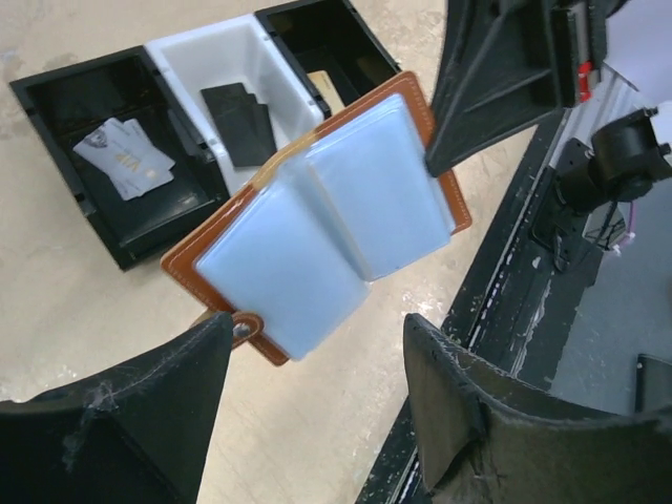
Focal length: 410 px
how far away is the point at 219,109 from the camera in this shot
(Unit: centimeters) I'd estimate 48 cm.
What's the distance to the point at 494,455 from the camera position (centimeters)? Roughly 6 cm.
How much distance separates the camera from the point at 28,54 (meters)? Somewhere near 0.44 m.
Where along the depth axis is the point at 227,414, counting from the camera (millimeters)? Estimated at 387 mm.
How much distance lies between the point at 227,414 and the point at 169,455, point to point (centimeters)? I get 32 cm.
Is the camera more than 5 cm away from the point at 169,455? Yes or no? yes
